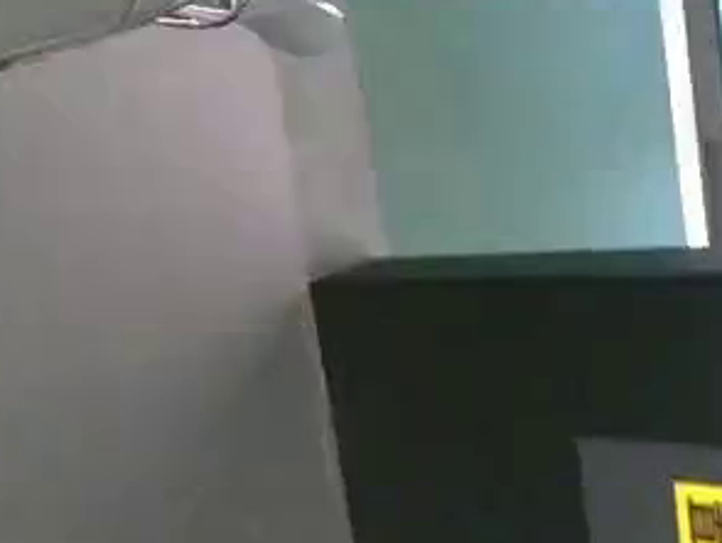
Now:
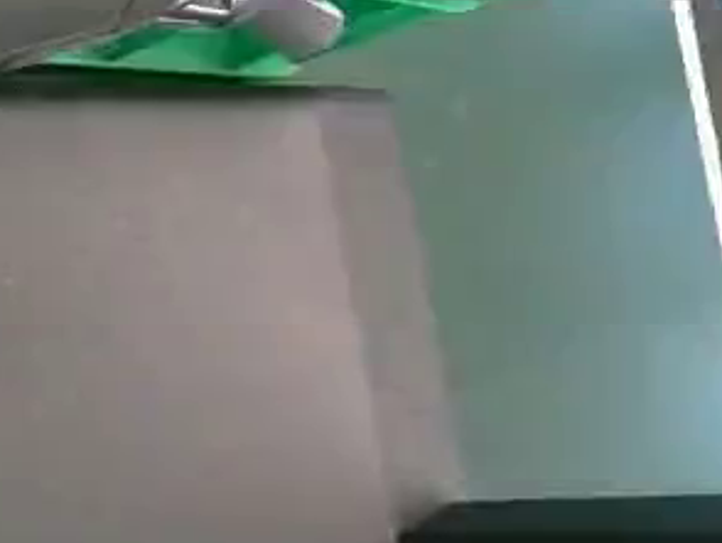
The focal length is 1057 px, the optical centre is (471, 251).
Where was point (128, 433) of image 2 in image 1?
[30, 143]
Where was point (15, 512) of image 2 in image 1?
out of view
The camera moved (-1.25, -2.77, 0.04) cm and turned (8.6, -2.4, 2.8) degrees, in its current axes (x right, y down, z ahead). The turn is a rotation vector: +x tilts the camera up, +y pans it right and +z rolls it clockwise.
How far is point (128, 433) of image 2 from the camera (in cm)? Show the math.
Match in image 1: (30, 143)
Lens distortion: small
Without the rotation = (30, 143) rotated by (-8.6, 2.4, -2.8) degrees = (81, 323)
Parallax in y = 323 - 433 = -110 px
Pixels from centre = 323 - 251 = 72 px
Depth = (focal length · move down - pixels from centre · move ahead) / parallax = (1057 · (-2.77) - 72 · 0.04) / (-110) = (-2927.89 - 2.88) / (-110) = -2930.77 / (-110) = 26.6 cm
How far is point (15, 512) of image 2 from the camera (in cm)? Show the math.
Match in image 1: out of view, so can't triangulate
Estimated depth ≈ 23.5 cm
